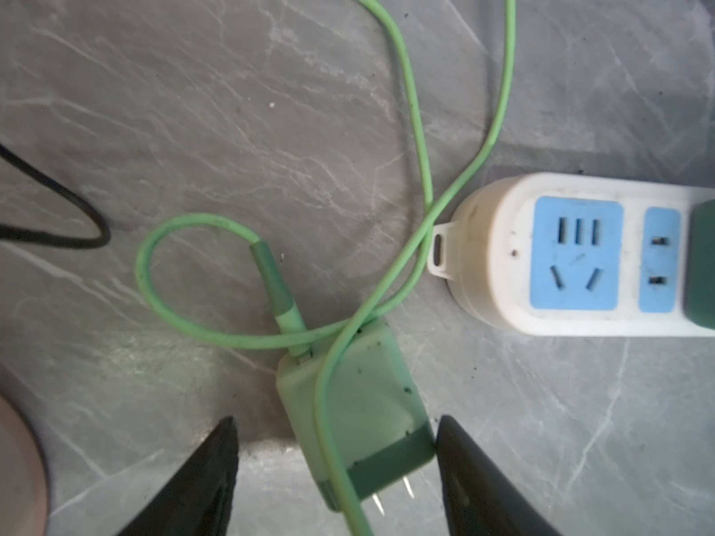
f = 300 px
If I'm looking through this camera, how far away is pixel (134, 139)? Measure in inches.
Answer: 3.9
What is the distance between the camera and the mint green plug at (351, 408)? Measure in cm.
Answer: 9.3
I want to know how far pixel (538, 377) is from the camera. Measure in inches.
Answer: 5.4
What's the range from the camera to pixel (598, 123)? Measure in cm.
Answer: 13.8
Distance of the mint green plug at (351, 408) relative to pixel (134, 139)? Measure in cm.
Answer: 11.1
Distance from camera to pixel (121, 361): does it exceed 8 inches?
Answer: no
